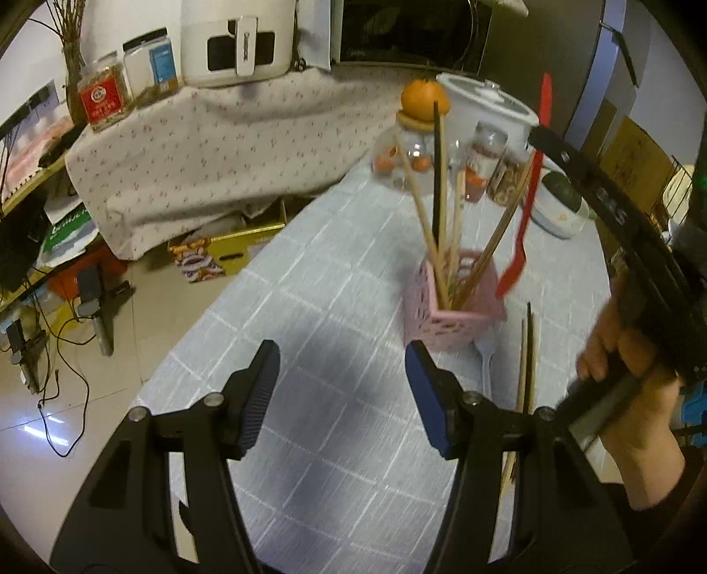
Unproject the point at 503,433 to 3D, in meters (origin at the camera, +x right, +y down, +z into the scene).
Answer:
(0.046, 0.044, 0.057)

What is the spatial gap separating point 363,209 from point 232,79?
36.2 centimetres

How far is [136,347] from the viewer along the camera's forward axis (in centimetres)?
50.3

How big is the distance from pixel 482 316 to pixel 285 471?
0.232 meters

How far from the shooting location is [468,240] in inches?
15.51

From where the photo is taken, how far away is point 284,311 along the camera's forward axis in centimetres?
30.7

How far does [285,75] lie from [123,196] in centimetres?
41.9

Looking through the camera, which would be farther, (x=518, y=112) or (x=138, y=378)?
(x=138, y=378)

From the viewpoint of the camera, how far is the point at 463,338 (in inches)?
10.05

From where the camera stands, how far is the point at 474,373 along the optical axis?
27.6 cm

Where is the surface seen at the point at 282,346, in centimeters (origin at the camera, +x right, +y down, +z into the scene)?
(-6.4, 7.3, 28.3)

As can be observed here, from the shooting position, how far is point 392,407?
25.3 cm

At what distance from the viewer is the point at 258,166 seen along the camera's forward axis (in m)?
0.534

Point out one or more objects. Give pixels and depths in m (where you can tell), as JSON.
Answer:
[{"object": "pink perforated utensil holder", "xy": [446, 322], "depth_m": 0.225}, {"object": "white spoon", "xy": [486, 358], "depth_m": 0.286}, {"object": "grey checked tablecloth", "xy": [309, 309], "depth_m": 0.310}, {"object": "red spoon", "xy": [523, 230]}]

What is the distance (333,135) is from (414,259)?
0.392 m

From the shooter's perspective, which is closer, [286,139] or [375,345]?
[375,345]

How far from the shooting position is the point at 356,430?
238mm

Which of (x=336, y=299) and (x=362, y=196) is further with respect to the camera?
(x=362, y=196)
